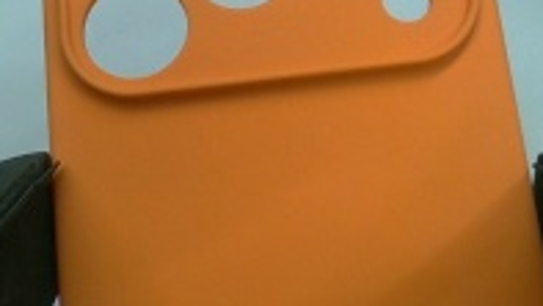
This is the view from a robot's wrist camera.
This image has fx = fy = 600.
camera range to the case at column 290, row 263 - 84 mm.
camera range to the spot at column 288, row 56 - 87 mm.
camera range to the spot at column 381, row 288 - 84 mm.
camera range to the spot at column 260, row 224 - 85 mm.
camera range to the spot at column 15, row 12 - 251 mm.
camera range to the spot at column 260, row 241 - 84 mm.
